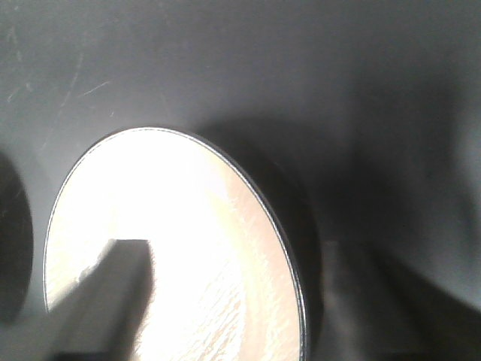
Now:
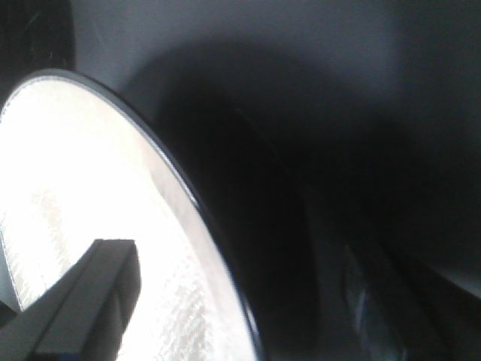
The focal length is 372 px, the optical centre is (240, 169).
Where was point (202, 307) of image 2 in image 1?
[245, 295]
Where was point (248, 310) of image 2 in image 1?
[300, 270]
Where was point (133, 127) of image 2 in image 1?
[228, 163]
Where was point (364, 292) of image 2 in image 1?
on the gripper
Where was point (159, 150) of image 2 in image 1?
[248, 176]
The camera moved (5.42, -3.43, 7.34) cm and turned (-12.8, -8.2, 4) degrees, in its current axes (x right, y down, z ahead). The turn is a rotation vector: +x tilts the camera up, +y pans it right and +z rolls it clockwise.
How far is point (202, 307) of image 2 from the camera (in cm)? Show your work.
In image 1: (245, 295)
Lens distortion: small
Corrected for the turn = (245, 295) rotated by (12.8, 8.2, -4) degrees = (303, 206)
Parallax in x = 303 - 202 = 101 px
Pixels from centre = 303 - 240 = 63 px
Depth = (focal length * move right - pixels from centre * move ahead) / parallax = (372 * 5.42 - 63 * 7.34) / 101 = (2016.24 - 462.42) / 101 = 1553.82 / 101 = 15.4 cm
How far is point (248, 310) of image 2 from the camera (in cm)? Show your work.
In image 1: (300, 270)
Lens distortion: small
Corrected for the turn = (300, 270) rotated by (12.8, 8.2, -4) degrees = (358, 180)
Parallax in y = 180 - 310 = -130 px
Pixels from centre = 180 - 169 = 11 px
Depth = (focal length * move down - pixels from centre * move ahead) / parallax = (372 * (-3.43) - 11 * 7.34) / (-130) = (-1275.96 - 80.74) / (-130) = -1356.7 / (-130) = 10.4 cm
